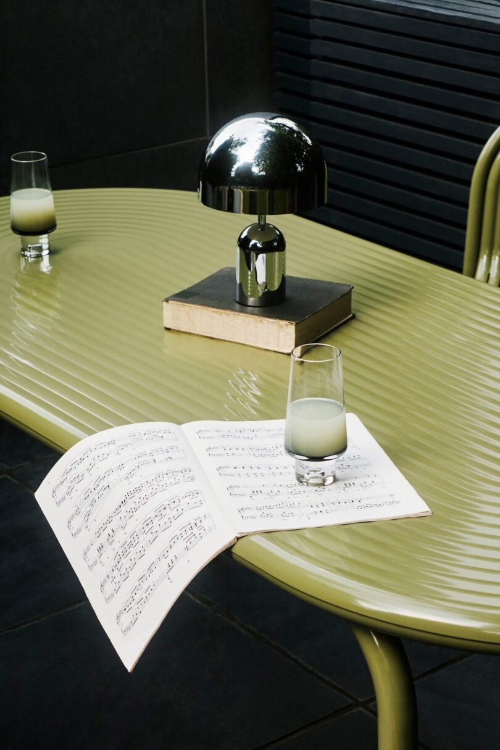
[request] What's the front-to-back distance from the open sheet music book at column 194, row 507 to point column 266, row 317, relative to the camera (cm)? No need to be exact.
[reply] 35 cm
[request] I need the actual distance from the second drinking glass at column 315, row 412 to the open sheet music book at column 194, row 507, not the on-screen one. Use cm. No need to be exact.
[reply] 16 cm
[request] In this picture, how far from the camera is the second drinking glass at column 315, row 412 (cm)? No need to be exact.
[reply] 156 cm
